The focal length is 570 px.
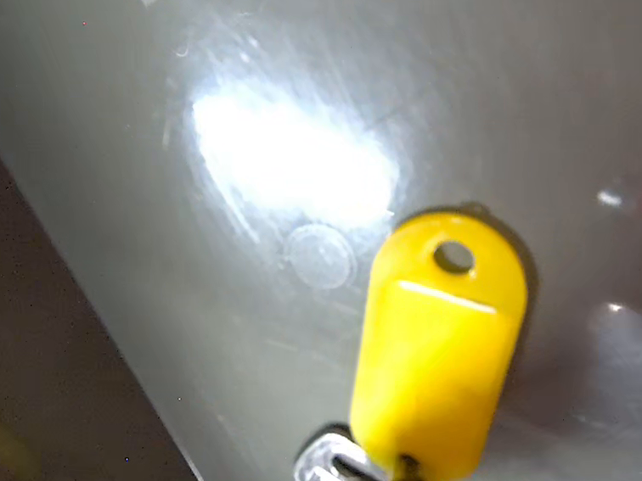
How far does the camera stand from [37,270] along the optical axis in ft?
0.34

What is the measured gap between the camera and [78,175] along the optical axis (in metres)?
0.10

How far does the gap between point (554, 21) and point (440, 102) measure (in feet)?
0.05

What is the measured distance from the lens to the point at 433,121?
7.1 cm

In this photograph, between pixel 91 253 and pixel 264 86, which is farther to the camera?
pixel 91 253

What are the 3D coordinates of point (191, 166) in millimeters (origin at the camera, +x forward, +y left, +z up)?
(88, 19, 11)

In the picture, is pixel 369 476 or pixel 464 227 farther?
pixel 369 476

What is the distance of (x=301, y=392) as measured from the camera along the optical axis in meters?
0.10

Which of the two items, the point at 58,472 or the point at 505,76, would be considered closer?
the point at 505,76

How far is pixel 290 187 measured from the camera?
84mm

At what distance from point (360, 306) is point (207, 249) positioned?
26 millimetres

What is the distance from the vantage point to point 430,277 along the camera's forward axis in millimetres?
80

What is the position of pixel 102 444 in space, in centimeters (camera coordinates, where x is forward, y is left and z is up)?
(10.9, 3.8, -3.3)

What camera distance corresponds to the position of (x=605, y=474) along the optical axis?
8.9 cm

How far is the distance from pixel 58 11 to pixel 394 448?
8.1 cm

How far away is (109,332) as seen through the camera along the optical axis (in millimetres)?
113

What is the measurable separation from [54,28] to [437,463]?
8.6cm
